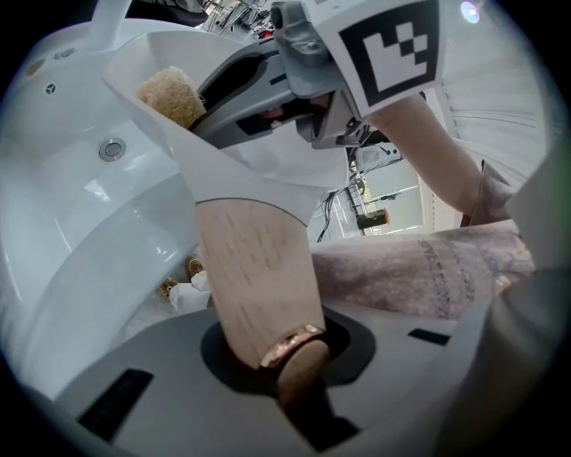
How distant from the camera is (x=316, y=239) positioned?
7.019ft

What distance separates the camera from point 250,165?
0.182 meters

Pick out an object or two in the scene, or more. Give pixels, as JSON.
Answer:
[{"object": "handle", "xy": [254, 278]}]

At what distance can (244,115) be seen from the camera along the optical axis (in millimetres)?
67

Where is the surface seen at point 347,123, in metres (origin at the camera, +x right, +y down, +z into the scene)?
(0.041, -0.069, 0.072)

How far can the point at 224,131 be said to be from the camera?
3.11 inches

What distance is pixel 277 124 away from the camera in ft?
0.269

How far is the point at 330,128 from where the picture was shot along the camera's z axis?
75 mm

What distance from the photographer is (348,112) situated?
0.063 m

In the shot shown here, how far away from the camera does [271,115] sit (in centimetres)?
7.6
